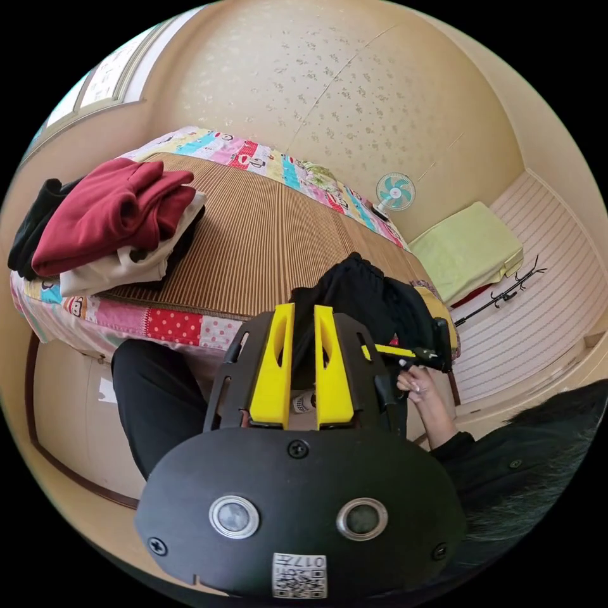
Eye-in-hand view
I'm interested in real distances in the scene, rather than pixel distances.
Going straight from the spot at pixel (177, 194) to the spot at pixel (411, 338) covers 72.7 cm.
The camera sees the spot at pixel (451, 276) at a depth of 154.7 cm.
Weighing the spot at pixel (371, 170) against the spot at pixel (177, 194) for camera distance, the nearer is the spot at pixel (177, 194).
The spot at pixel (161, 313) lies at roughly 25.2 cm from the camera.
